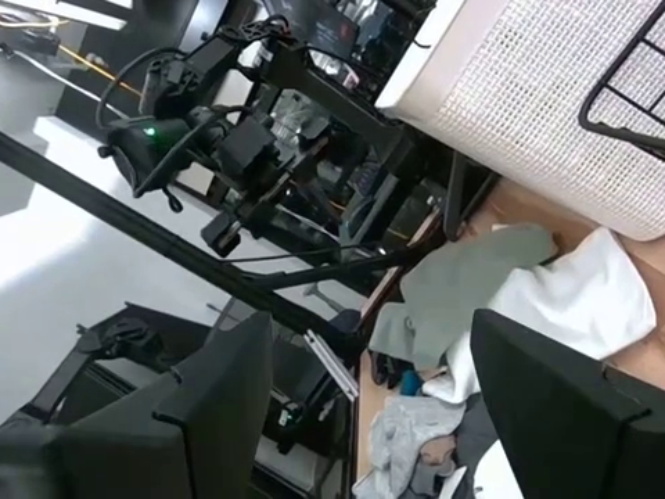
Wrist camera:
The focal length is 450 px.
- What's the distance to pixel 655,334 from the camera position (cm)? A rough figure will do.
- 28 cm
- Please give distance of pixel 621,207 from pixel 89,444. Measure in cm. A rough figure will do.
- 35 cm
- Where along the depth axis is pixel 363,322, counting from the camera (cm)? A rough figure will do.
- 87 cm
